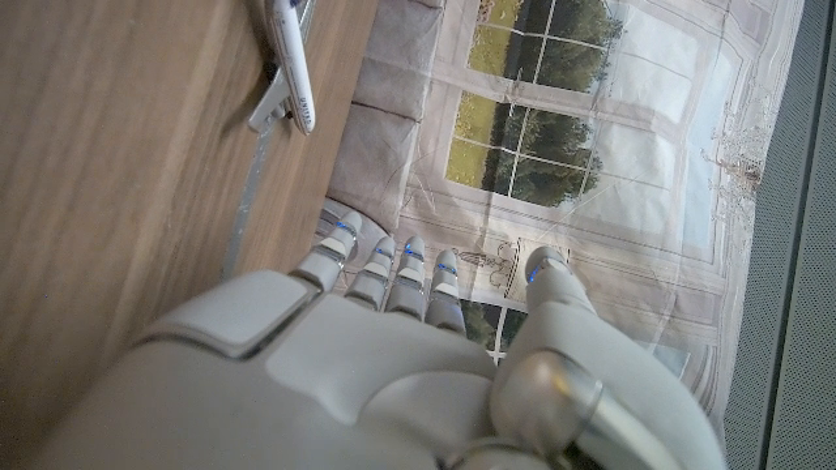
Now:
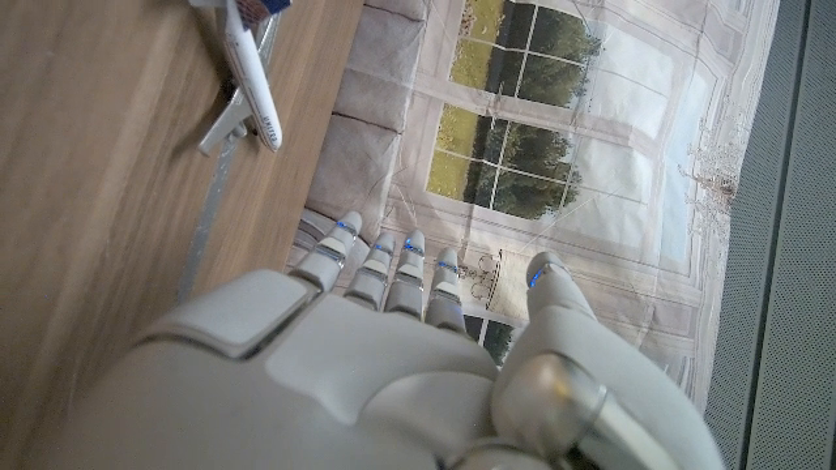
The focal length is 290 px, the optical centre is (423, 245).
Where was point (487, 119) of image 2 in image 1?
[505, 106]
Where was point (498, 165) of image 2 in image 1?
[516, 152]
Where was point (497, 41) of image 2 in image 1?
[515, 26]
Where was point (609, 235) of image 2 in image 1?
[630, 222]
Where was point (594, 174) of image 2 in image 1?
[615, 159]
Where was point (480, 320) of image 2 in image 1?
[498, 308]
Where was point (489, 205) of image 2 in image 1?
[507, 193]
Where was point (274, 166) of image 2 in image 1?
[302, 153]
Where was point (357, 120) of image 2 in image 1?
[376, 109]
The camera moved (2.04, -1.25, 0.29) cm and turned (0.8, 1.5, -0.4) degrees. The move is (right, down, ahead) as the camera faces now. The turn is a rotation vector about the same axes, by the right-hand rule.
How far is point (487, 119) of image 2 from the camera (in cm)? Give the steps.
In image 1: (505, 106)
Lens distortion: small, but non-square pixels can throw off triangulation
Estimated depth ≈ 53.8 cm
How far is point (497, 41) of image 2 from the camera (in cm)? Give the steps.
In image 1: (515, 26)
Lens distortion: small, but non-square pixels can throw off triangulation
Estimated depth ≈ 52.7 cm
